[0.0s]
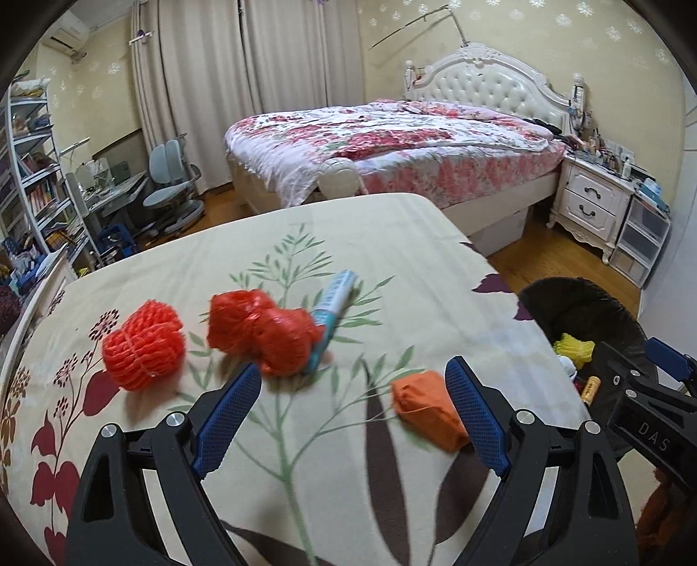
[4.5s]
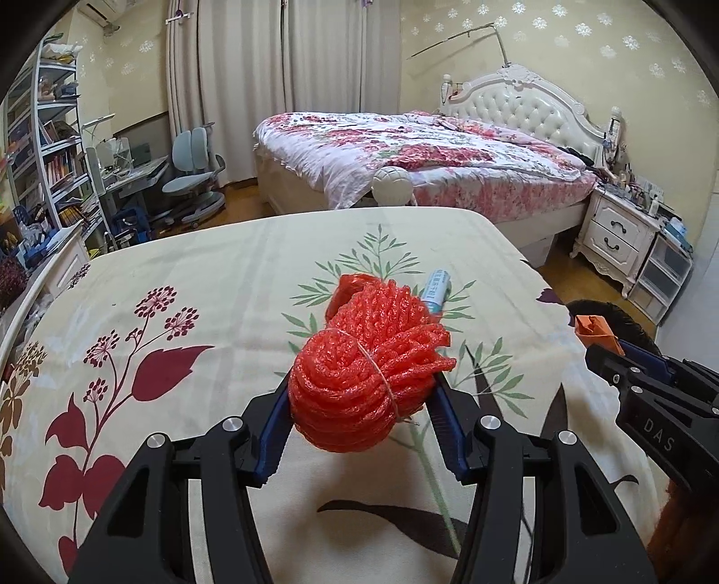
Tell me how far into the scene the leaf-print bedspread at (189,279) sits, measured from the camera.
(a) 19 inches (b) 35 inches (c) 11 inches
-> c
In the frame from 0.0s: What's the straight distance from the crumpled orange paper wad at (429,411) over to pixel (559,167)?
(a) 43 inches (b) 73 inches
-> b
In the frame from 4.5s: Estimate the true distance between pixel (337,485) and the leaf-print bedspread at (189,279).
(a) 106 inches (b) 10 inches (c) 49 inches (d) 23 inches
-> b
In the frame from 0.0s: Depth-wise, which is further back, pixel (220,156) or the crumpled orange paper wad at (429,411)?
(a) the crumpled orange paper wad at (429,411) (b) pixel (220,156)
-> b
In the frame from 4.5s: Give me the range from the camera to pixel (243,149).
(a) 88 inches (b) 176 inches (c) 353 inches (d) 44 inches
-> a
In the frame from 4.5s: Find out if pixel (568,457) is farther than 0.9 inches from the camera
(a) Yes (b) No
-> a
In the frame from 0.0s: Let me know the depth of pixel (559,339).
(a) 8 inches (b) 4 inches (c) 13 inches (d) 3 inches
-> c
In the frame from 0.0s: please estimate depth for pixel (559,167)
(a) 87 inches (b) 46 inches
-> b
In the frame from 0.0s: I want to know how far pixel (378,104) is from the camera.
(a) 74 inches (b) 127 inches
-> a
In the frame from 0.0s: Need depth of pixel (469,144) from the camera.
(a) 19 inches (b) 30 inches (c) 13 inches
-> b
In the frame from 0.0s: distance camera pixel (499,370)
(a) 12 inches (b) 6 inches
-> b
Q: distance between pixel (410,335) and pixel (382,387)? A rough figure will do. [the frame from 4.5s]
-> 1 inch
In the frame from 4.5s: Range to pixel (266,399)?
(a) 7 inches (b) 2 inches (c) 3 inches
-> c
